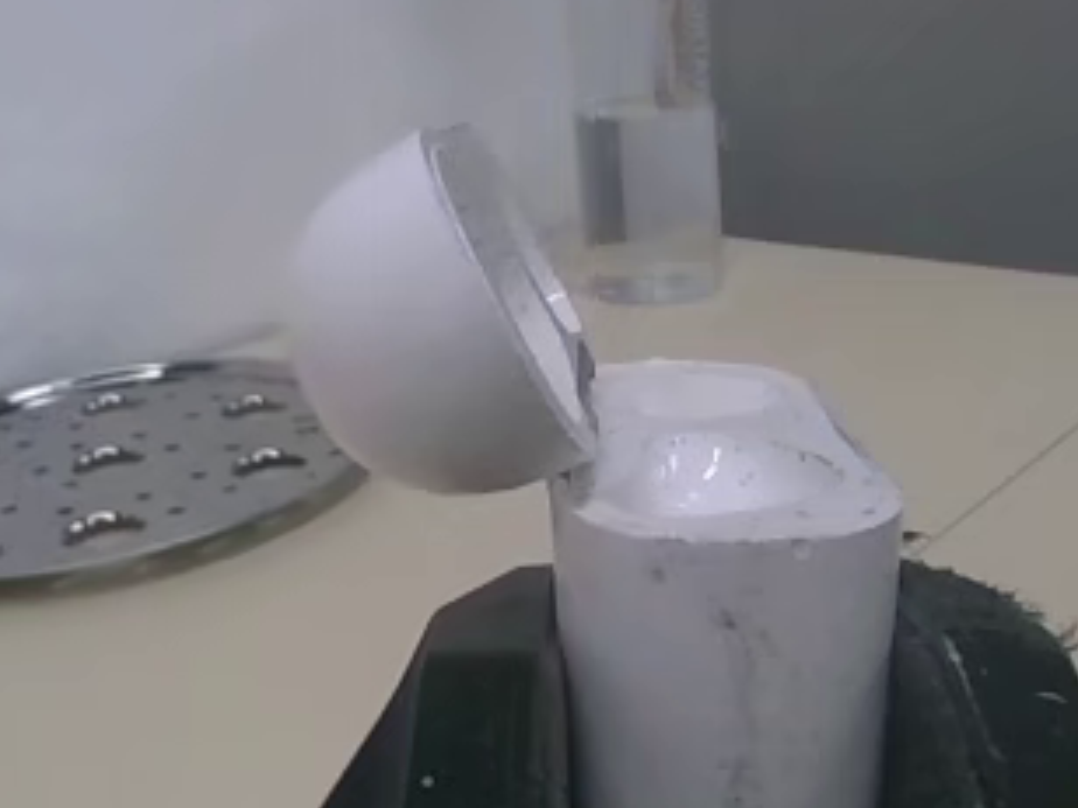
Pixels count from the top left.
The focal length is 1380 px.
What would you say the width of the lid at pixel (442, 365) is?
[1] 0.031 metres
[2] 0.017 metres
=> 2
